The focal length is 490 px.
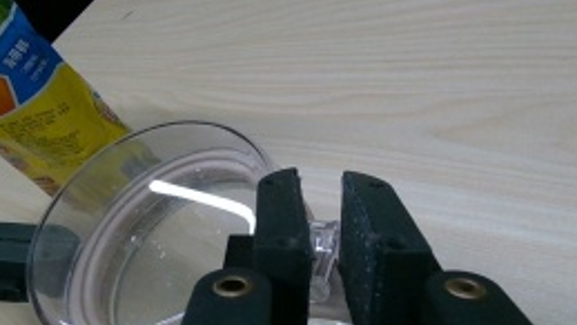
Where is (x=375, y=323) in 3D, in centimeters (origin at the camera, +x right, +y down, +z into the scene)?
(1.3, 2.5, 7.5)

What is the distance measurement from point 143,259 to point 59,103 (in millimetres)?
122

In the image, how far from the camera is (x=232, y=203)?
0.152m

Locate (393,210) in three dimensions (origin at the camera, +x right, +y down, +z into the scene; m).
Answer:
(0.018, 0.008, 0.085)

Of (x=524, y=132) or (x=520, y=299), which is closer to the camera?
(x=520, y=299)

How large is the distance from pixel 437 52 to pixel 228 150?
0.198 m

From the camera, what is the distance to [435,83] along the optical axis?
0.282 meters

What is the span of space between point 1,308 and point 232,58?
244mm

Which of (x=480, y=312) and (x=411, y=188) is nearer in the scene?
(x=480, y=312)

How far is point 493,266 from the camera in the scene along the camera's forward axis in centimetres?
20.1

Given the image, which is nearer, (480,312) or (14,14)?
(480,312)

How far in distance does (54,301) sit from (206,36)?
1.104 feet

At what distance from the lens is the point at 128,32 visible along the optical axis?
512 mm

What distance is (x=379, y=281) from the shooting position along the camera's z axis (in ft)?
0.241

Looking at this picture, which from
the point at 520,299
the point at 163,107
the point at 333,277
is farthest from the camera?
the point at 163,107

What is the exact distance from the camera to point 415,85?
0.287m

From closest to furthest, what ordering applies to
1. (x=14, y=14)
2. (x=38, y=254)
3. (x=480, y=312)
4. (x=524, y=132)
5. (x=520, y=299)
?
(x=480, y=312) < (x=38, y=254) < (x=520, y=299) < (x=14, y=14) < (x=524, y=132)

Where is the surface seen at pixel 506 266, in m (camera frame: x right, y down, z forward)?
(0.089, 0.043, 0.199)

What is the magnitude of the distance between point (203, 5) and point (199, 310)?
1.492ft

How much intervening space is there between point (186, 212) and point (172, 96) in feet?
0.818

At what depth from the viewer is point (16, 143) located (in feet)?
0.855

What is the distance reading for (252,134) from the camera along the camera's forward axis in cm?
31.9

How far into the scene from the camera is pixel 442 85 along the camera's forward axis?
279mm
